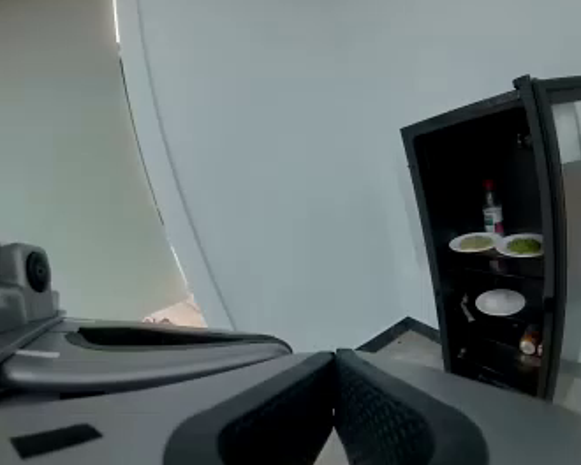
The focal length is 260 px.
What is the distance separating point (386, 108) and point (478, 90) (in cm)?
44.2

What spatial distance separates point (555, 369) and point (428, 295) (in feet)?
2.59

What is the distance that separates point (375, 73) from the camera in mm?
1049

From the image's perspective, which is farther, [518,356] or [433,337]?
[433,337]

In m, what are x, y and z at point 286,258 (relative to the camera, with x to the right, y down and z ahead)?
(-0.020, 0.111, 1.157)

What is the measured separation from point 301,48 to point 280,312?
1.21 m

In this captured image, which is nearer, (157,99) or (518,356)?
(518,356)

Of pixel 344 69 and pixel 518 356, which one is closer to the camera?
pixel 518 356

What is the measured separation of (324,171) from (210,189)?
1.637 feet

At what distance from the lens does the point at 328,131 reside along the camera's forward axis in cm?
116.1

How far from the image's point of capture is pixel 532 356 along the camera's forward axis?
60.7 centimetres

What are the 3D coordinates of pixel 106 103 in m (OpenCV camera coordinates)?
(-0.756, -0.501, 0.926)

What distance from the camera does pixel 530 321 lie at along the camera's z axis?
2.208 feet

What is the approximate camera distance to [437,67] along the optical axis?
2.594 ft

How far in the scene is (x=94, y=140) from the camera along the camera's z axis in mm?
935

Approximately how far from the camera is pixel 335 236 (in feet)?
3.99

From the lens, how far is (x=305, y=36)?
42.56 inches

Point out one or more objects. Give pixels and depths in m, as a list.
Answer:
- bottle [492,210]: 0.714 m
- white plate [502,305]: 0.630 m
